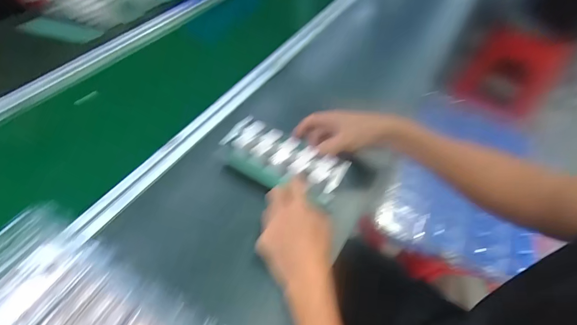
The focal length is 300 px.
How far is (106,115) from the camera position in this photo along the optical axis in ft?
2.751

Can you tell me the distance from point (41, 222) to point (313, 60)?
77.2 cm

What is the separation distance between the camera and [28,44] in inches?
35.89

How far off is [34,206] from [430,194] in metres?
1.055

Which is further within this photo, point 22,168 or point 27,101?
point 22,168

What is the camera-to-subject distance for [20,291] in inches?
13.50

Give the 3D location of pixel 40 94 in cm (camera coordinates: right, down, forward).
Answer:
(-54.3, -14.9, 66.7)

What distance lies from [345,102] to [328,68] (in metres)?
0.285

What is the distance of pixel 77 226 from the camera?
411mm

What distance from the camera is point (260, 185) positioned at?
45.9cm

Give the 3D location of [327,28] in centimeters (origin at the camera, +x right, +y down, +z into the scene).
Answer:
(10.3, -35.6, 81.2)

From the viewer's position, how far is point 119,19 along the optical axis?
0.810 metres

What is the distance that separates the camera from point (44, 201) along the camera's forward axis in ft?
2.874

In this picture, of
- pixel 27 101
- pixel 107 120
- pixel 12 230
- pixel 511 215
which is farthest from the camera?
pixel 107 120

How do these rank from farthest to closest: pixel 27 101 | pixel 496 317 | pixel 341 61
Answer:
pixel 341 61 → pixel 27 101 → pixel 496 317

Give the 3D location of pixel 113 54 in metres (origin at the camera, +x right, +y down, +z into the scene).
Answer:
(-0.404, -0.249, 0.702)

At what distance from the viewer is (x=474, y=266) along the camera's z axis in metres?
0.603

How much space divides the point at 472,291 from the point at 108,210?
102.2 cm

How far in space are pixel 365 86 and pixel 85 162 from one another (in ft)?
3.643

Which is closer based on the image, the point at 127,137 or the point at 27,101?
the point at 27,101

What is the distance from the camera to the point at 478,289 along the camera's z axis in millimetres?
914

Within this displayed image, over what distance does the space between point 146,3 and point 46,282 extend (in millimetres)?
706
